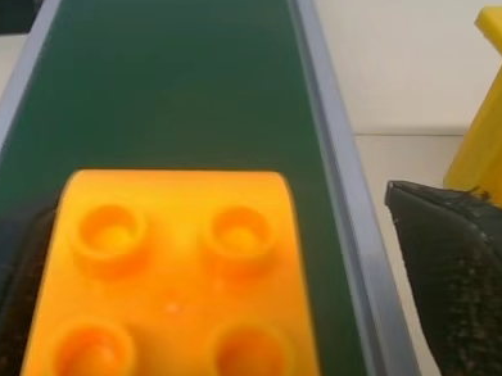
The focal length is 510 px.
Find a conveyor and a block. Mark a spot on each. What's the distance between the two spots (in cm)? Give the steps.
Conveyor: pixel (172, 36), depth ≈ 16.5 cm
Block: pixel (172, 320), depth ≈ 6.5 cm
Offset across the image ≈ 6.0 cm
Depth offset = 16.5 − 6.5 = 10.0 cm
Distance = √(offset across the image² + depth offset²) = √(6.0² + 10.0²) = 11.7 cm
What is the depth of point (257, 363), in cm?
6.3
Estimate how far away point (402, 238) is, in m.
0.099
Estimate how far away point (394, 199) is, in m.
0.103
